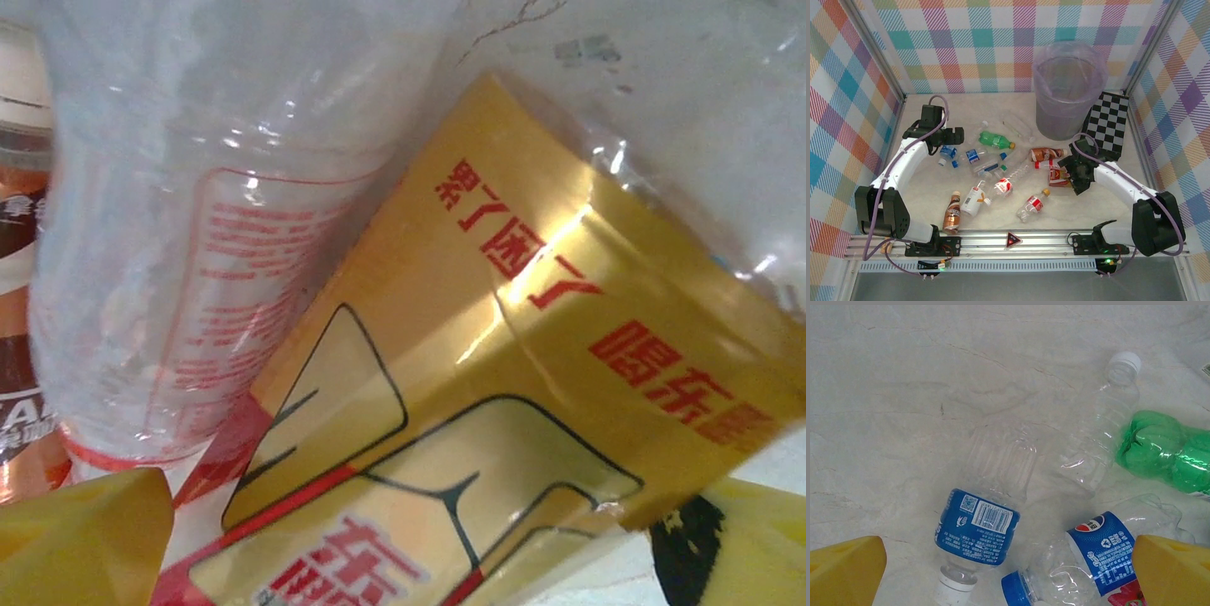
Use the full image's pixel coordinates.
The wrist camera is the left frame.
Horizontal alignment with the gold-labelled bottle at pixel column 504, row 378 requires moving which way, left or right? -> right
